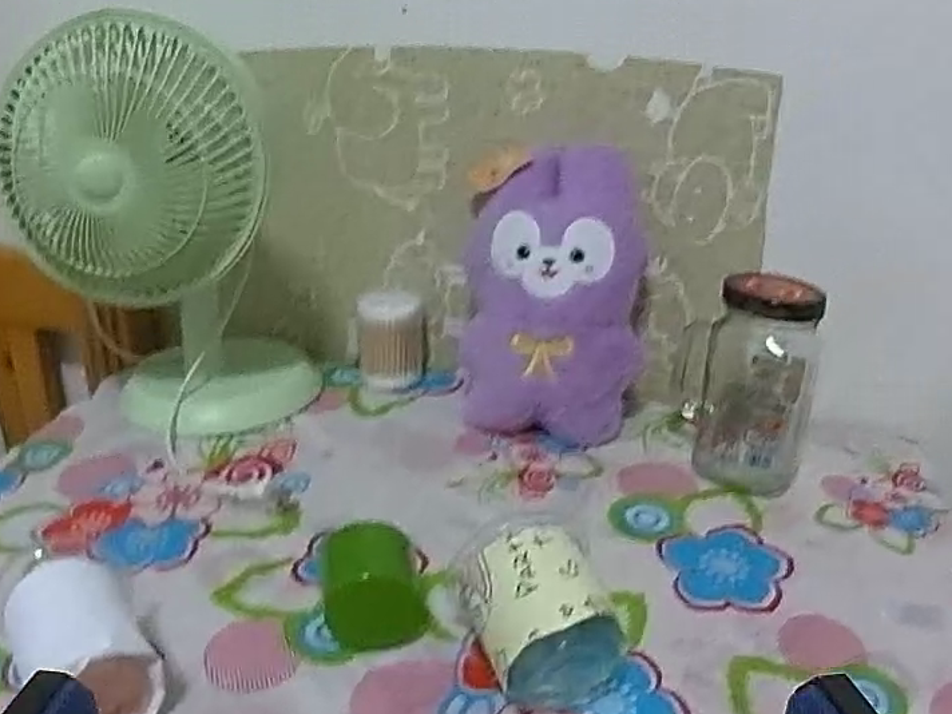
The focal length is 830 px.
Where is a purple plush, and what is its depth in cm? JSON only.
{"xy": [552, 350], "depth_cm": 57.9}
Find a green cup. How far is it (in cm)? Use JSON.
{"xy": [375, 605], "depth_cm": 39.3}
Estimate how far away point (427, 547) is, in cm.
49.0
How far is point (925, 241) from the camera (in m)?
0.562
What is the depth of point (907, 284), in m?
0.581
